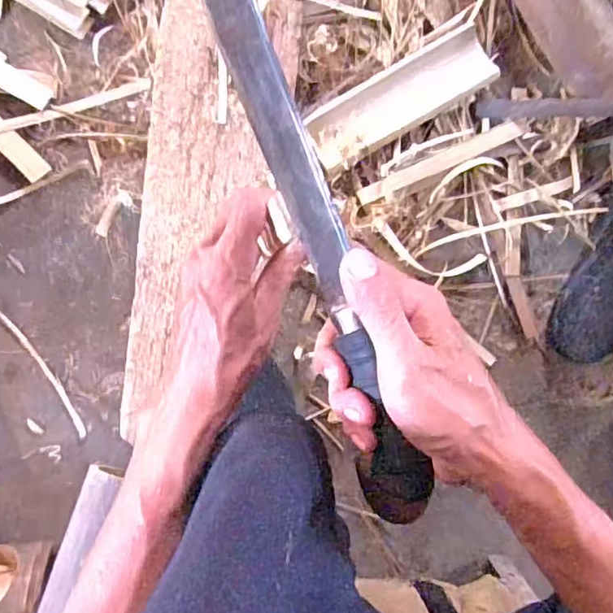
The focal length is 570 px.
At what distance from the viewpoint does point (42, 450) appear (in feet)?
1.742

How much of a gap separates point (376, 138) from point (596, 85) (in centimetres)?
21.5

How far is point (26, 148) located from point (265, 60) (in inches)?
12.86

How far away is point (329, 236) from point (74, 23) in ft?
1.192

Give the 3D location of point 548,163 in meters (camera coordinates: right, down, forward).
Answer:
(0.240, -0.143, 0.556)

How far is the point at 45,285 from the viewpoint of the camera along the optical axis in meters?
0.526

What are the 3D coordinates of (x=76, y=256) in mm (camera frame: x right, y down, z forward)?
(-212, -47, 525)

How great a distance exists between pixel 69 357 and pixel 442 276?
0.360 m

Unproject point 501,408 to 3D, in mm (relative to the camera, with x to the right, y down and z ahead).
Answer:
(91, 47, 267)

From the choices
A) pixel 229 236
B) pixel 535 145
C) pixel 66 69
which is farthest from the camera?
pixel 535 145

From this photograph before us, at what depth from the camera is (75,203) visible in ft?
1.696

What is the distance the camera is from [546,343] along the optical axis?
0.579 metres

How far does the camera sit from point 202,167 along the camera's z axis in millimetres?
480

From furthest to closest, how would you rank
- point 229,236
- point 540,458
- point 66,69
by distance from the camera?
1. point 66,69
2. point 229,236
3. point 540,458

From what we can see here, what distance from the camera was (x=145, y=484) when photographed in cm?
31.4

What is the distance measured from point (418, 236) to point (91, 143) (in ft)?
1.037

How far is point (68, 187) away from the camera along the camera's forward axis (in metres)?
0.514

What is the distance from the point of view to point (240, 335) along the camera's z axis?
0.325 metres

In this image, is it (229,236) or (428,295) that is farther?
(229,236)

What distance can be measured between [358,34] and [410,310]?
0.350m

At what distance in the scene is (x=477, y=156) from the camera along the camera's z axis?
0.538 m

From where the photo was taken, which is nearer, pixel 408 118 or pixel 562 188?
pixel 408 118

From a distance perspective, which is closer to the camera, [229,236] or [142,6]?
[229,236]
